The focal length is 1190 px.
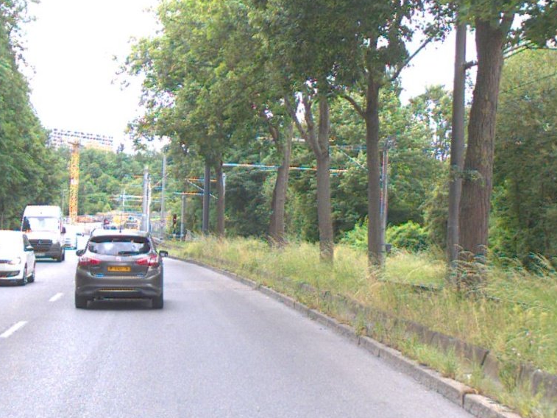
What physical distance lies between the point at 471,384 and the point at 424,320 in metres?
5.04

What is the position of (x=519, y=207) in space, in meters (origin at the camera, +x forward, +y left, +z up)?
(55.61, -11.17, 0.06)

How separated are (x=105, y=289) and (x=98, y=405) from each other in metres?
12.2

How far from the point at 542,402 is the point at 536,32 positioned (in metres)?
5.71

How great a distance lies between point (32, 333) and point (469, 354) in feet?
24.0

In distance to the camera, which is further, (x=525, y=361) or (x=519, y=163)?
(x=519, y=163)

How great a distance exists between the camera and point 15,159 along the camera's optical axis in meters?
70.4

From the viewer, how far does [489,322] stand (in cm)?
1305

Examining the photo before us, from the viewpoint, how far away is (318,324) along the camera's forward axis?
782 inches

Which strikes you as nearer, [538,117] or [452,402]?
[452,402]

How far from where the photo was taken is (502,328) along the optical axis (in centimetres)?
1257

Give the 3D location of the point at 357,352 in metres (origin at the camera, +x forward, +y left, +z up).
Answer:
(15.21, -1.02, -1.75)

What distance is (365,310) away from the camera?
17.0 metres

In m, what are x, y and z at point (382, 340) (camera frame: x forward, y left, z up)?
(15.53, -1.36, -1.63)

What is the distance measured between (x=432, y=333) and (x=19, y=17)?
166ft

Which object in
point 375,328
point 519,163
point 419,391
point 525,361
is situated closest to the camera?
point 525,361

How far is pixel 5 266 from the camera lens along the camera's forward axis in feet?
105

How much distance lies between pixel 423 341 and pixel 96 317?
26.0ft

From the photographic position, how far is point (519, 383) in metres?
9.71

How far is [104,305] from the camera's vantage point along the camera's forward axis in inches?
946

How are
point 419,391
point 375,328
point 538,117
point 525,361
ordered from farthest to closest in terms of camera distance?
point 538,117, point 375,328, point 419,391, point 525,361

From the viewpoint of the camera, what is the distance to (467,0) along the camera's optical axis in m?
14.3

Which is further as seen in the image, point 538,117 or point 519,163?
point 519,163
